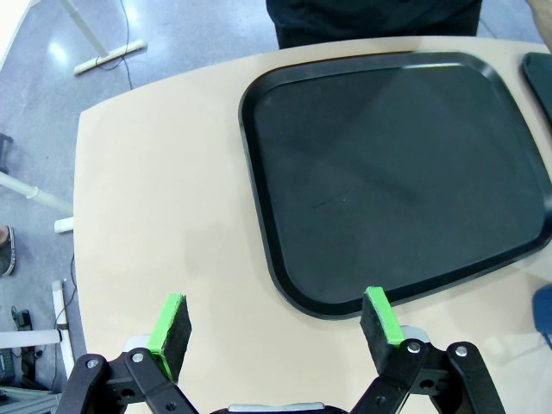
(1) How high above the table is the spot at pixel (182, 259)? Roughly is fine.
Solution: Approx. 0cm
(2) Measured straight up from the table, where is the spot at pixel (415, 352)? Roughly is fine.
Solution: Approx. 18cm
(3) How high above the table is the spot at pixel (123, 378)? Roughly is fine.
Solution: Approx. 20cm
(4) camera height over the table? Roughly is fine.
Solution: Approx. 29cm
